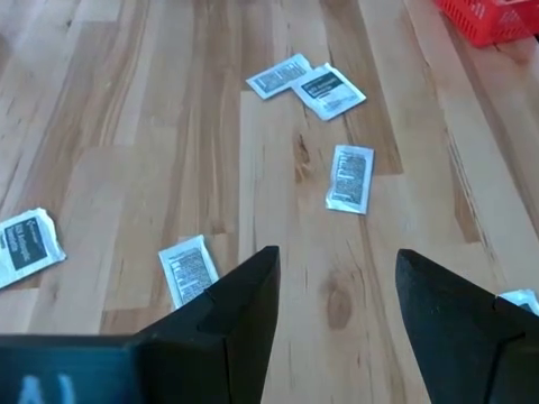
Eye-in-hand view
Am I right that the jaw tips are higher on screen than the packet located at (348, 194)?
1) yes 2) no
2
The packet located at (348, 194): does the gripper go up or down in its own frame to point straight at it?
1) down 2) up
1
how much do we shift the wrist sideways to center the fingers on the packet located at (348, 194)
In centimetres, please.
1.7cm right
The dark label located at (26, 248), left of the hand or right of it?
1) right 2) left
2
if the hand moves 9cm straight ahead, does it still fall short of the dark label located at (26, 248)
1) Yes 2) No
1
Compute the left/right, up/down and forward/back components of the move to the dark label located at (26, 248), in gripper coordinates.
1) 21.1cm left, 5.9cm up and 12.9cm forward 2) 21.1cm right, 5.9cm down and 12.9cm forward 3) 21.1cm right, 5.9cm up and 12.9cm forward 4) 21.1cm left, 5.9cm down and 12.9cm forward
4
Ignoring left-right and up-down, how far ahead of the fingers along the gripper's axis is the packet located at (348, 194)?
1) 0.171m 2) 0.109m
1
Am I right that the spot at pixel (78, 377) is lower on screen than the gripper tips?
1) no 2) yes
2
